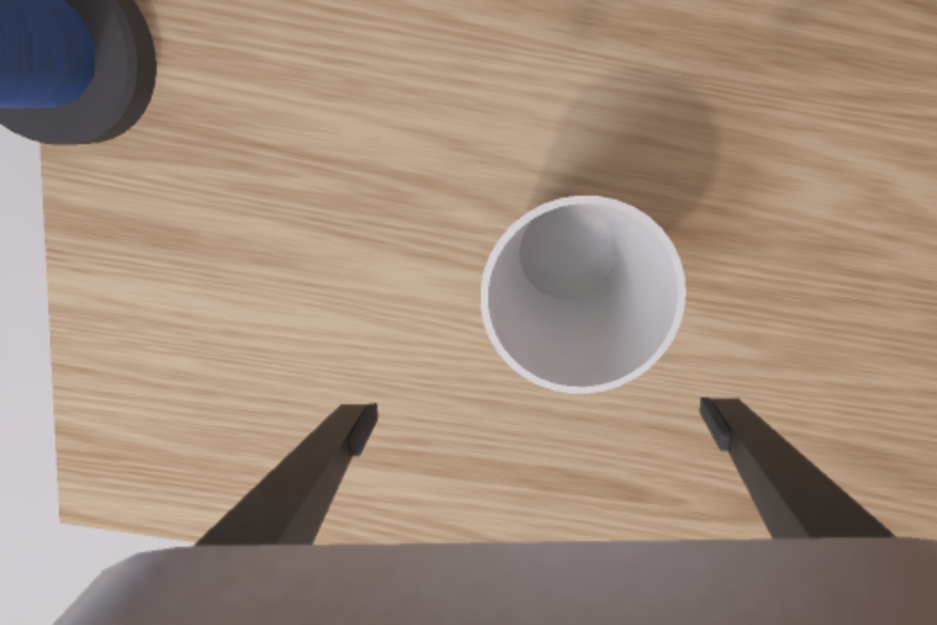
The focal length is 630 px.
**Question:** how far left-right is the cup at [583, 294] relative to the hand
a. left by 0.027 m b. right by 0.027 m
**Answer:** b

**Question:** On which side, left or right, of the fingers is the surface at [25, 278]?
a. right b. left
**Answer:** b

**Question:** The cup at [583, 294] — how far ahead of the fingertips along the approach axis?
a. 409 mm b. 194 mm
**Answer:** b

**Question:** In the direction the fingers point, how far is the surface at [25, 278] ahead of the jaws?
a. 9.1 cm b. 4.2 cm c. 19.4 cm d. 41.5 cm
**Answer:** c

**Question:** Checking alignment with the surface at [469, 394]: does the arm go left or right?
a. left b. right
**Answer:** a

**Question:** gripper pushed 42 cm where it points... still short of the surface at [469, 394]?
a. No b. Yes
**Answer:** a

